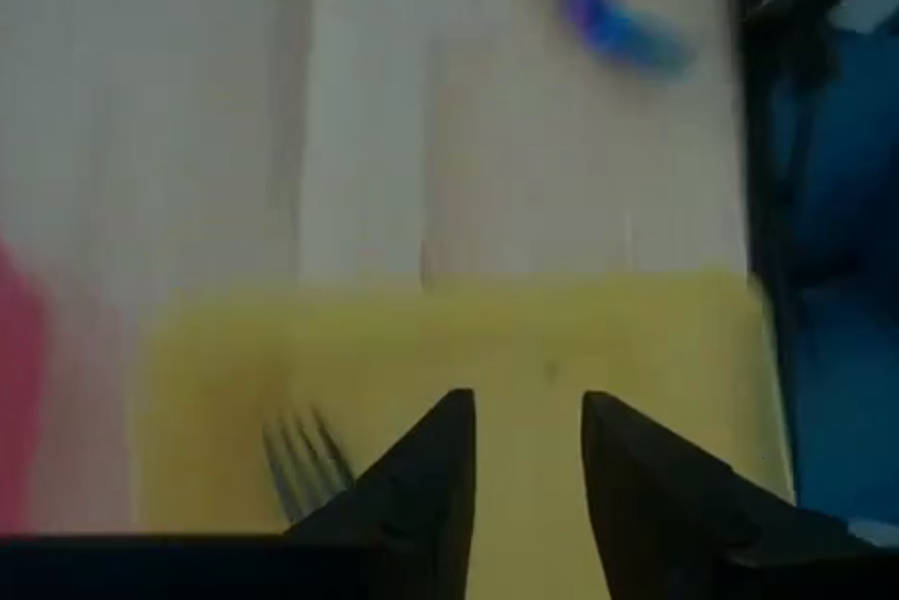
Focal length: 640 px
Please state the horizontal and vertical adjustment that aligns the gripper's axis with the grey metal fork. In cm, please. Leave out the unit. Use signs: + is left and up.

(7.1, -7.5)

Is the grey metal fork beyond where the jaws end up after a 5.8 cm advance along their pointing direction? Return a boolean.

true

